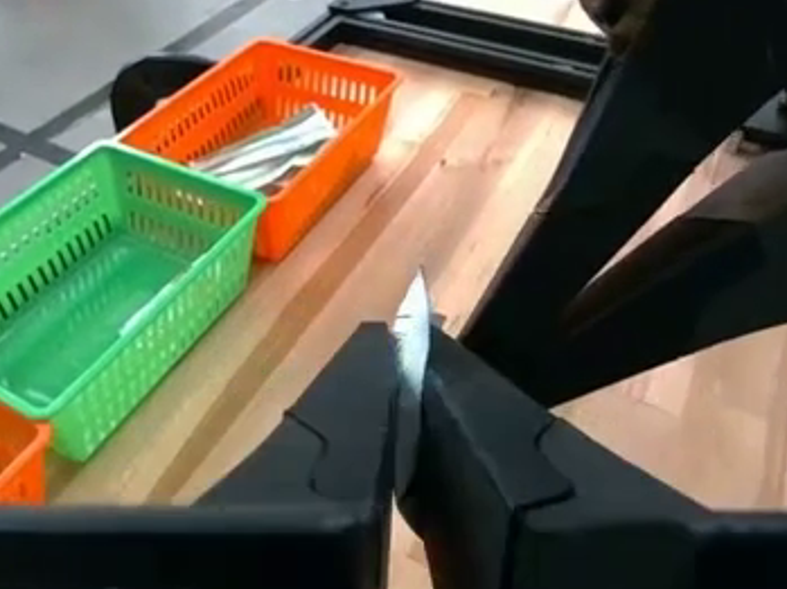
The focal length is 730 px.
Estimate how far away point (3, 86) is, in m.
2.30
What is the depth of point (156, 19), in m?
2.65
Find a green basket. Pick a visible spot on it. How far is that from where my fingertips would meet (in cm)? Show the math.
Where the fingertips would meet: at (405, 368), depth ≈ 11.0 cm
Green basket: at (71, 299), depth ≈ 38.5 cm
Forward = object depth − fingertip depth = 38.5 − 11.0 = 27.5 cm
Right of the fingertips ≈ -15.1 cm
Down from the fingertips ≈ 1.2 cm
Straight-line distance = √(forward² + right² + down²) = √(27.5² + (-15.1)² + 1.2²) = 31.4 cm
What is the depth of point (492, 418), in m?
0.07
